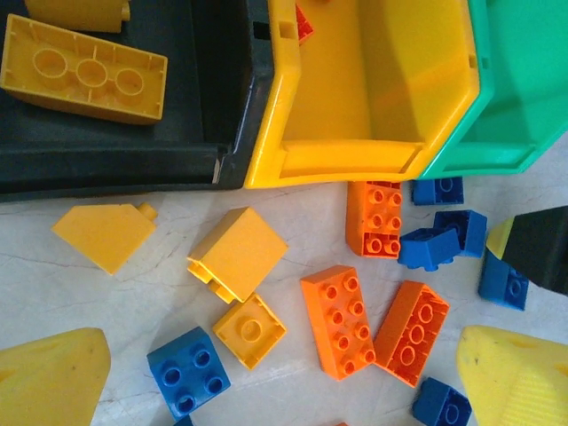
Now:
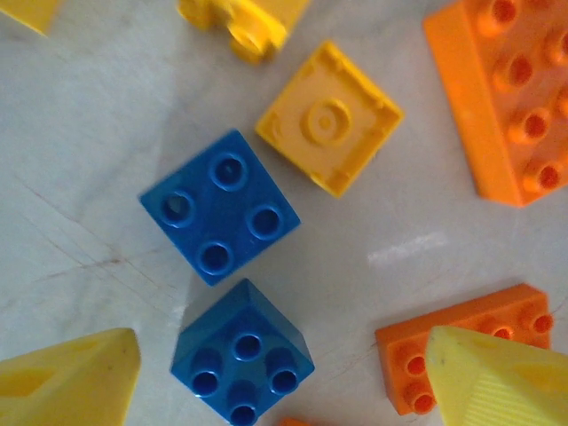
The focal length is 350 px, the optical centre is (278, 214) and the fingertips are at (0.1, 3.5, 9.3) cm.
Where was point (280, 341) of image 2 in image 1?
out of view
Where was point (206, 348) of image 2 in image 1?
out of view
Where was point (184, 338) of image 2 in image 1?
out of view
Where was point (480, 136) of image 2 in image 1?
[322, 341]
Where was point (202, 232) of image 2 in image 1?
[181, 390]
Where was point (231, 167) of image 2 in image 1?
[204, 356]
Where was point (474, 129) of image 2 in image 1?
[319, 336]
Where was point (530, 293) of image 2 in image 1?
out of view
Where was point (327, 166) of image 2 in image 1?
[246, 352]
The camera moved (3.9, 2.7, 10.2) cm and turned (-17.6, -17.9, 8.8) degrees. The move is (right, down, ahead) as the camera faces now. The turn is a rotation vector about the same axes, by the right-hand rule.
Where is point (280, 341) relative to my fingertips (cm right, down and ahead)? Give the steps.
Match in image 1: out of view, so can't triangulate
Depth: about 10.3 cm
Right of the camera = (x - centre x) * depth / focal length = (280 - 278) * 10.3 / 350 = 0.1 cm
Down from the camera = (y - centre y) * depth / focal length = (341 - 214) * 10.3 / 350 = 3.7 cm
From the fingertips = (right, down, depth) - fingertips = (0.1, 3.7, 10.3) - (0.1, 3.5, 9.3) = (0.0, 0.2, 1.0) cm
Is that point where the fingertips would close? maybe
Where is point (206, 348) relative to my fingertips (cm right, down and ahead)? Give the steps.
Match in image 1: out of view, so can't triangulate
Depth: about 10.1 cm
Right of the camera = (x - centre x) * depth / focal length = (206 - 278) * 10.1 / 350 = -2.1 cm
Down from the camera = (y - centre y) * depth / focal length = (348 - 214) * 10.1 / 350 = 3.9 cm
From the fingertips = (right, down, depth) - fingertips = (-2.1, 3.9, 10.1) - (0.1, 3.5, 9.3) = (-2.2, 0.4, 0.8) cm
Is that point where the fingertips would close? maybe
